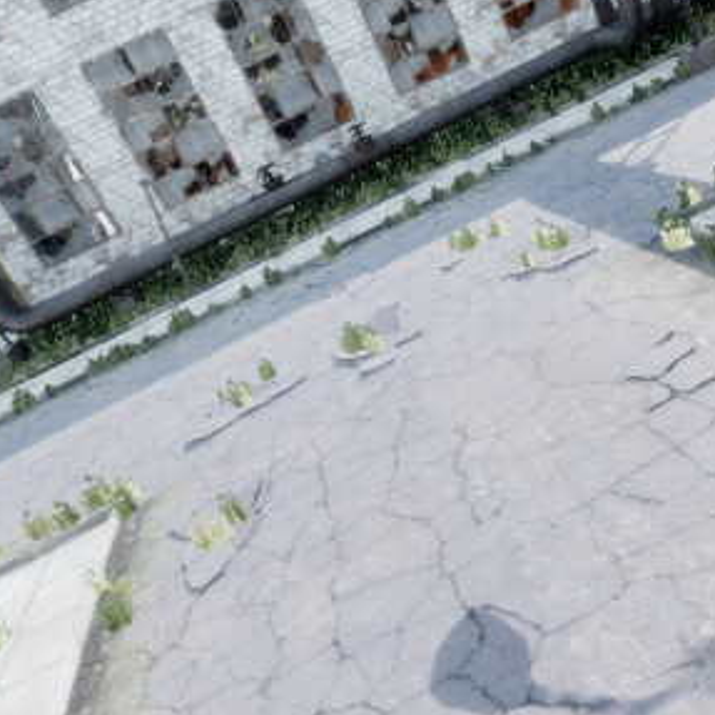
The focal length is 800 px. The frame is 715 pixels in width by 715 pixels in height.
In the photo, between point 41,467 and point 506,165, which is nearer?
point 41,467

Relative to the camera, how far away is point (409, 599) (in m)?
6.88

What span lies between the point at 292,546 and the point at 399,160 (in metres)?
20.1

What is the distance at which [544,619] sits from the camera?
5.89 m

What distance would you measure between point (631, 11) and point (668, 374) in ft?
56.3

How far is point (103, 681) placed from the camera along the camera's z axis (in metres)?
8.10

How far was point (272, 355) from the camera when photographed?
1494cm

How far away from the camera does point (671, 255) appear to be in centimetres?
1057

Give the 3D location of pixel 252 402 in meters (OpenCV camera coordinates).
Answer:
(-1.59, 0.74, 12.97)

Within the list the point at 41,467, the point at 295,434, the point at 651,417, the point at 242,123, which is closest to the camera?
the point at 651,417

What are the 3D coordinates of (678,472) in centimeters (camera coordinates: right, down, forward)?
(280, 100, 659)

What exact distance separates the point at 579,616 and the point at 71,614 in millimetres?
6421

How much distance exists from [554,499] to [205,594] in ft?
12.8

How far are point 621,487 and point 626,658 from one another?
1.91 meters

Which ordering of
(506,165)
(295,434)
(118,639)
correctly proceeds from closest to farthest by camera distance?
1. (118,639)
2. (295,434)
3. (506,165)

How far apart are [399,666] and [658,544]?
88.8 inches

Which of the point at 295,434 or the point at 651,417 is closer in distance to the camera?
the point at 651,417

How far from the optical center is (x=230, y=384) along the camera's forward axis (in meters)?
13.1

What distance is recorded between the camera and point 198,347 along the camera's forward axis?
58.7 ft

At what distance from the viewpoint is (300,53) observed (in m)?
44.8

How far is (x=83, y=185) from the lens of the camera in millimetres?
43714

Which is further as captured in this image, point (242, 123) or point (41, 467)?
point (242, 123)

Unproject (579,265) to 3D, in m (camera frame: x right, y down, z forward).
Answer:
(3.41, -1.38, 11.82)
